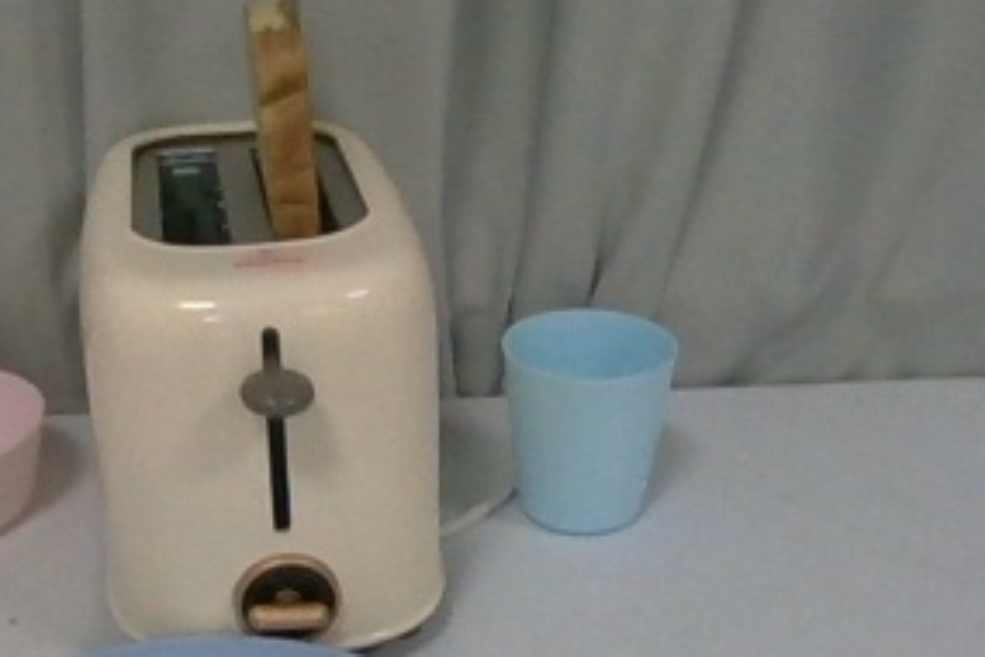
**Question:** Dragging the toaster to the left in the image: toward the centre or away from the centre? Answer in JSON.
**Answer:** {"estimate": "away from the centre"}

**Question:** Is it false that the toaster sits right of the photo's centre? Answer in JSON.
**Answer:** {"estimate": "yes"}

